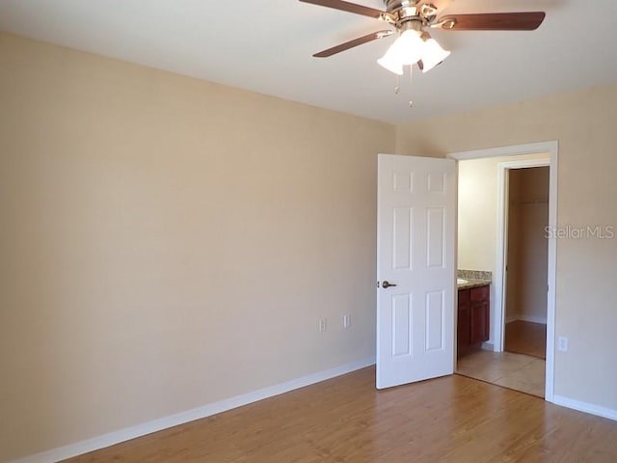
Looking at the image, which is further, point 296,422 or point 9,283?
point 296,422

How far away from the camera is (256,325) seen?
3.42 metres

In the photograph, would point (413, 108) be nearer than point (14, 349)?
No

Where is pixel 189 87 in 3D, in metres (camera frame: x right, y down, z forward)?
(-0.86, -1.04, 3.04)

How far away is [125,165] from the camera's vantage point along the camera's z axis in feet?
9.05

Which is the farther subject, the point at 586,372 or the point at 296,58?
the point at 586,372

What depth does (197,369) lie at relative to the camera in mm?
3104

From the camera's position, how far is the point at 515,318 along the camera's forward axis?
6203mm

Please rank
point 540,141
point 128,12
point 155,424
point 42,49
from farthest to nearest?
point 540,141 → point 155,424 → point 42,49 → point 128,12

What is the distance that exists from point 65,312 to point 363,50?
2.40m

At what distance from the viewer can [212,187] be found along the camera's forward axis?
3.15 meters

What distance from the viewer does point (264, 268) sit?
136 inches

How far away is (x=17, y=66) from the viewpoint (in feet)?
7.87

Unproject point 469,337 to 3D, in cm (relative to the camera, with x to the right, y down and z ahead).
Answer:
(173, 114, 455)

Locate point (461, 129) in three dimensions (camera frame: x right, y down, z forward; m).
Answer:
(1.45, -0.96, 3.99)

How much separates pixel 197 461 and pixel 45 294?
1.35 m

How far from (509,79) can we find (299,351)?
2.72m

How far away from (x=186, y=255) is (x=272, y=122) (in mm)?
1308

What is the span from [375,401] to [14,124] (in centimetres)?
315

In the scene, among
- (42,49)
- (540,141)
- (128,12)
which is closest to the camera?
(128,12)

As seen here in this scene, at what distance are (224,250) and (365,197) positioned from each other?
1.65 metres

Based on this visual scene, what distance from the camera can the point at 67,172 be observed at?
8.36ft

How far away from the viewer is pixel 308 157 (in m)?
3.75
